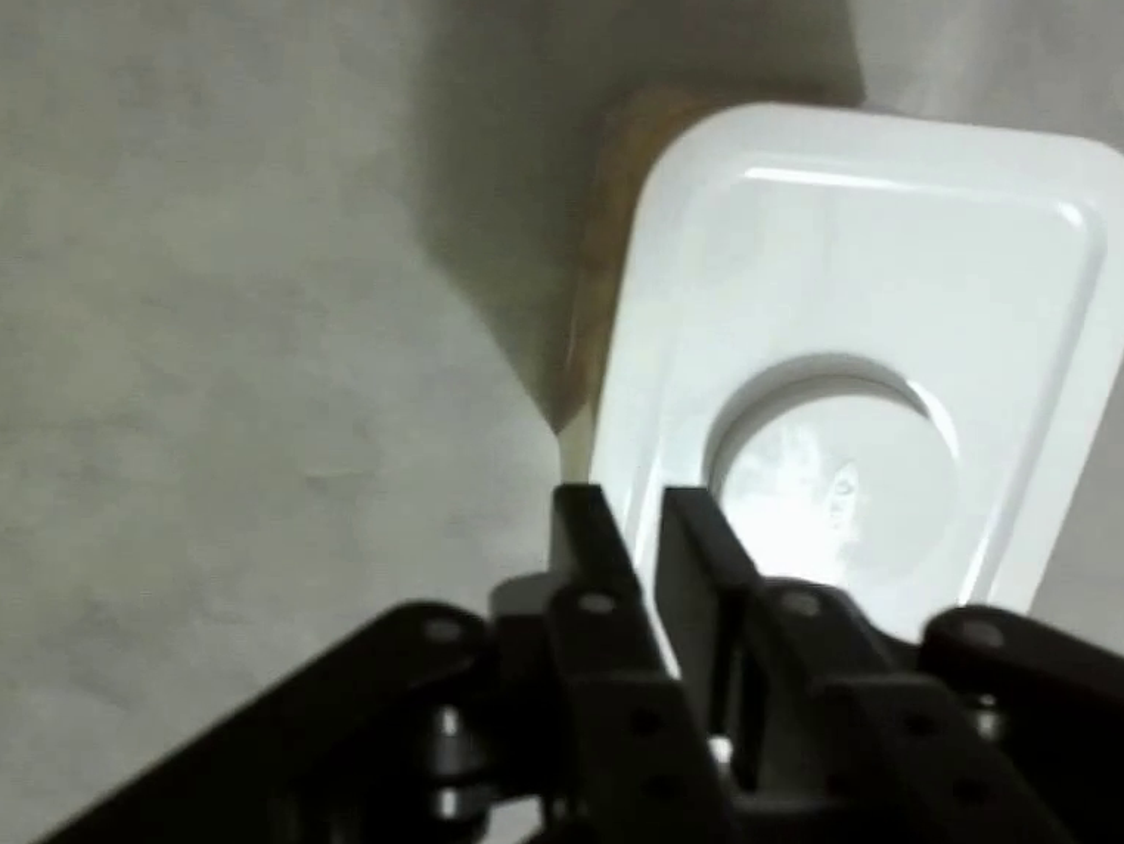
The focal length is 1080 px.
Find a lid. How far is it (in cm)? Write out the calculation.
Pixel: (932, 286)
Endpoints: (615, 316), (1103, 409)
Size in pixels = sqrt((1103 - 615)^2 + (409 - 316)^2) = 497 px
True size: about 10.7 cm
Depth = focal length * true size / size in pixels = 1080 * 10.7 / 497 = 23.3 cm
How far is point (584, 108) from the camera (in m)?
0.370
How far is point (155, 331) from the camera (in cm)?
41.4
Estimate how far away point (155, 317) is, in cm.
41.1
